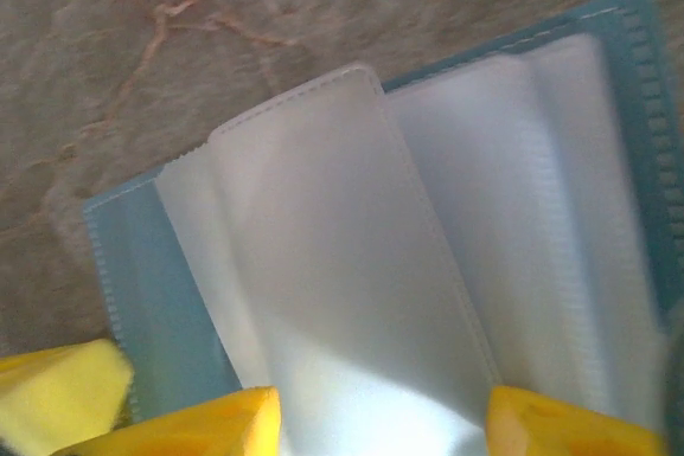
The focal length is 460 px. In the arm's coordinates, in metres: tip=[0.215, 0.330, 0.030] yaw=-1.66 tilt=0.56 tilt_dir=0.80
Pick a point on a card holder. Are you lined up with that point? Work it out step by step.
Card holder: pixel (391, 288)
Going straight down, the gripper lands at: (405, 390)
Offset right in the picture ≈ -0.003 m
Offset up in the picture ≈ 0.023 m
Picture right, in the arm's axes = (cos(yaw), sin(yaw)) = (cos(-1.66), sin(-1.66)) = (-0.089, -0.996)
Picture up, in the arm's axes = (-sin(yaw), cos(yaw)) = (0.996, -0.089)
Move = offset right × picture right + offset up × picture up = -0.003 × (-0.089, -0.996) + 0.023 × (0.996, -0.089) = (0.023, 0.001) m
Target = tip + move = (0.215, 0.330) + (0.023, 0.001) = (0.238, 0.331) m
Distance to move = √(0.023² + 0.001²) = 0.023 m
Lined up (within 0.02 m)? 0.023 ≥ 0.02, so no
